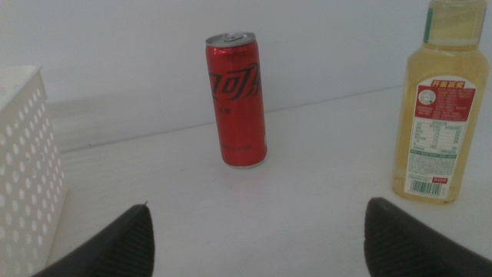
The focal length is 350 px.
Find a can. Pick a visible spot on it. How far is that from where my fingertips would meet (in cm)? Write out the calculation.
Where the fingertips would meet: at (260, 223), depth ≈ 11.9 cm
Can: at (237, 101), depth ≈ 36.3 cm
Forward = object depth − fingertip depth = 36.3 − 11.9 = 24.4 cm
Right of the fingertips ≈ -1.7 cm
Down from the fingertips ≈ -6.9 cm
Distance = √(forward² + right² + down²) = √(24.4² + (-1.7)² + (-6.9)²) = 25.4 cm
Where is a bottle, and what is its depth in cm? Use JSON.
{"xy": [440, 108], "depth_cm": 28.7}
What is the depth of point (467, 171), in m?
0.380
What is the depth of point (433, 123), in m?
0.295
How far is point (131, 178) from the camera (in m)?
0.420
